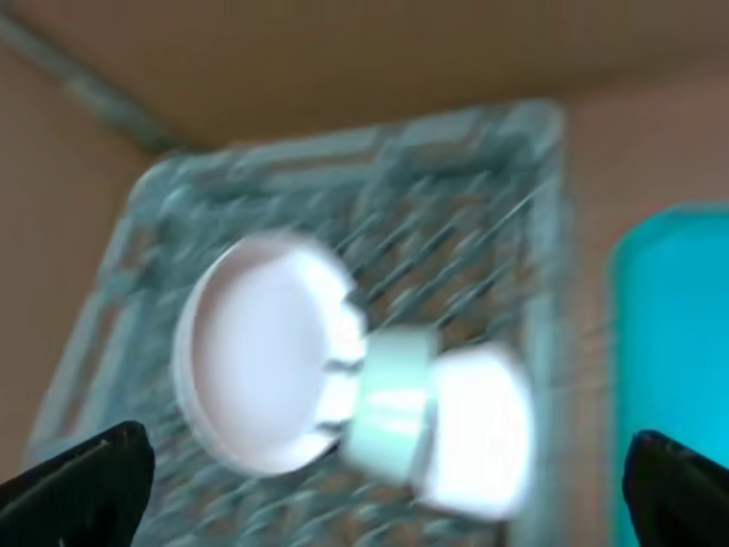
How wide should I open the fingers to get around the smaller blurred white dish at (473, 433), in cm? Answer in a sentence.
A gripper closing on the smaller blurred white dish at (473, 433) needs an opening of about 6.1 cm.
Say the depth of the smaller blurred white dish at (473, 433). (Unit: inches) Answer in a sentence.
The camera is separated from the smaller blurred white dish at (473, 433) by 12.0 in.
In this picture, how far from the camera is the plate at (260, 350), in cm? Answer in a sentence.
The camera sees the plate at (260, 350) at a depth of 40.9 cm.
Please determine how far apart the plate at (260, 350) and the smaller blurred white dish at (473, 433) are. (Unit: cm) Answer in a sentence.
Measured point to point, the plate at (260, 350) and the smaller blurred white dish at (473, 433) are 19.3 cm apart.
